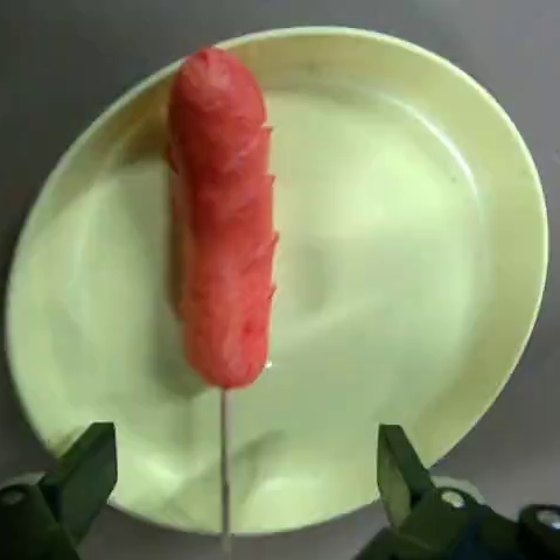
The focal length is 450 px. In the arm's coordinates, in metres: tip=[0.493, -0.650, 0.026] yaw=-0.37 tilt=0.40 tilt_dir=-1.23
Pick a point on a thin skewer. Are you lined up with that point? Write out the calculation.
Thin skewer: pixel (226, 466)
Going straight down, the gripper lands at: (238, 396)
Gap right in the image ≈ -0.007 m
Gap up in the image ≈ -0.029 m
Image right, in the arm's axes = (cos(yaw), sin(yaw)) = (cos(-0.37), sin(-0.37)) = (0.932, -0.362)
Image up, in the arm's axes = (-sin(yaw), cos(yaw)) = (0.362, 0.932)
Move = gap right · image right + gap up · image up = -0.007 · (0.932, -0.362) + (-0.029) · (0.362, 0.932) = (-0.017, -0.024) m
Target = tip + move = (0.493, -0.650) + (-0.017, -0.024) = (0.476, -0.674) m
Length of the move = √((-0.017)² + (-0.024)²) = 0.029 m
Lined up (within 0.02 m)? 0.029 ≥ 0.02, so no
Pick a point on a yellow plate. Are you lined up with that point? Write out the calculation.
Yellow plate: pixel (389, 292)
Going straight down, the gripper lands at: (238, 396)
Gap right in the image ≈ 0.060 m
Gap up in the image ≈ 0.035 m
Image right, in the arm's axes = (cos(yaw), sin(yaw)) = (cos(-0.37), sin(-0.37)) = (0.932, -0.362)
Image up, in the arm's axes = (-sin(yaw), cos(yaw)) = (0.362, 0.932)
Move = gap right · image right + gap up · image up = 0.060 · (0.932, -0.362) + 0.035 · (0.362, 0.932) = (0.069, 0.011) m
Target = tip + move = (0.493, -0.650) + (0.069, 0.011) = (0.562, -0.639) m
Length of the move = √(0.069² + 0.011²) = 0.070 m
Lined up (within 0.02 m)? 0.070 ≥ 0.02, so no
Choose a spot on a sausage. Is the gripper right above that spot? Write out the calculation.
Sausage: pixel (222, 222)
Going straight down, the gripper lands at: (238, 396)
Gap right in the image ≈ -0.005 m
Gap up in the image ≈ 0.074 m
Image right, in the arm's axes = (cos(yaw), sin(yaw)) = (cos(-0.37), sin(-0.37)) = (0.932, -0.362)
Image up, in the arm's axes = (-sin(yaw), cos(yaw)) = (0.362, 0.932)
Move = gap right · image right + gap up · image up = -0.005 · (0.932, -0.362) + 0.074 · (0.362, 0.932) = (0.022, 0.071) m
Target = tip + move = (0.493, -0.650) + (0.022, 0.071) = (0.515, -0.579) m
Length of the move = √(0.022² + 0.071²) = 0.074 m
Lined up (within 0.02 m)? 0.074 ≥ 0.02, so no
